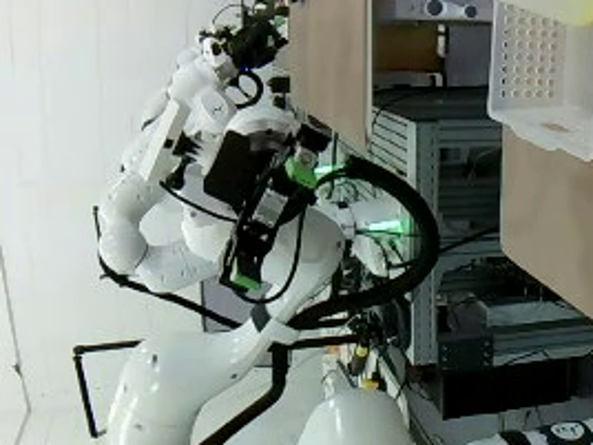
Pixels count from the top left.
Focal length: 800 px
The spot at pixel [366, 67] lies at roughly 64.0 in from the camera.
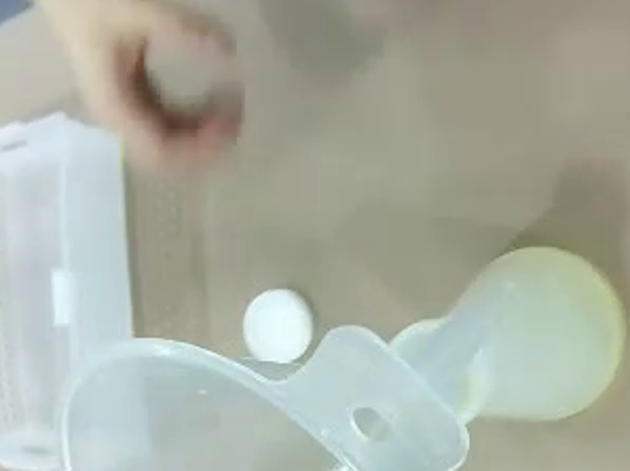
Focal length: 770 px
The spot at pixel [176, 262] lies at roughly 24.6 in from the camera.
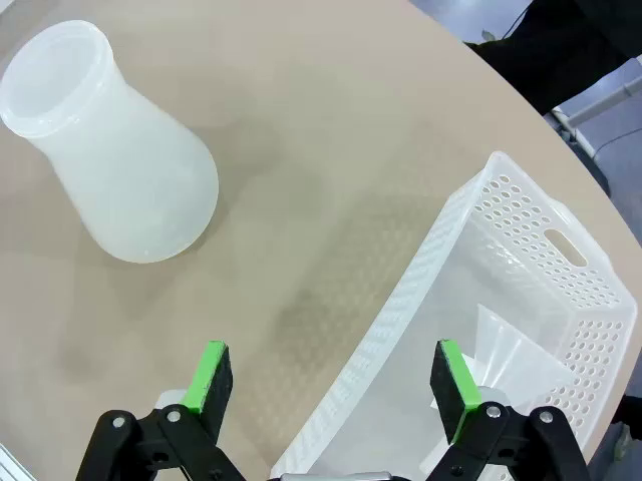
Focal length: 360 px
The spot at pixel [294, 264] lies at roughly 10.5 in from the camera.
